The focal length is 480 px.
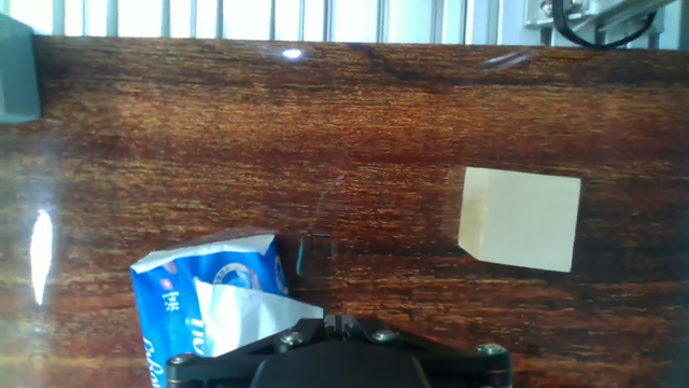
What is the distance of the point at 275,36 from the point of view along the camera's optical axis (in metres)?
0.361

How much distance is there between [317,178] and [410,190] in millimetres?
71

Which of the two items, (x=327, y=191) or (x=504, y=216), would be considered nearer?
(x=504, y=216)

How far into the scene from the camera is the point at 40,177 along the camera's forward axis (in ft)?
1.195

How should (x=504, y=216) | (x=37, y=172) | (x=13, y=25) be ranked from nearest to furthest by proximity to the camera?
1. (x=504, y=216)
2. (x=13, y=25)
3. (x=37, y=172)

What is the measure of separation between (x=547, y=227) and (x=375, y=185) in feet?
0.404

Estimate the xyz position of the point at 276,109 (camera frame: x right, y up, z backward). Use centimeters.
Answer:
(-5.3, 6.0, -36.2)

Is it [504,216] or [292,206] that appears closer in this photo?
[504,216]

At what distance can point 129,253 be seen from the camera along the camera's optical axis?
0.367 meters

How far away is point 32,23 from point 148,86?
97 mm

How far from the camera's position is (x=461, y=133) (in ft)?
1.192

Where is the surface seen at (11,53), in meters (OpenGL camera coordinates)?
(-0.231, 0.093, -0.334)

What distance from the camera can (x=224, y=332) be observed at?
0.318m

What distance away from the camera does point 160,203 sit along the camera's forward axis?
36.6 centimetres

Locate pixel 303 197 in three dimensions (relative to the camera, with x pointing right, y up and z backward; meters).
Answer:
(-0.034, -0.006, -0.366)

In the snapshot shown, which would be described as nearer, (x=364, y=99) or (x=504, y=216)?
(x=504, y=216)

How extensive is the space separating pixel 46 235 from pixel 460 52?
338 millimetres

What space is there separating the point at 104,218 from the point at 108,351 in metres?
0.102

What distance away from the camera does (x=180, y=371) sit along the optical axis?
111 mm

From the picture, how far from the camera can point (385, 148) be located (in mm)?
364

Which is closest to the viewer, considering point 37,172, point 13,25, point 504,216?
point 504,216

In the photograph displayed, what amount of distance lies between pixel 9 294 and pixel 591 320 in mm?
442

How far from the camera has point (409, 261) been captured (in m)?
0.369
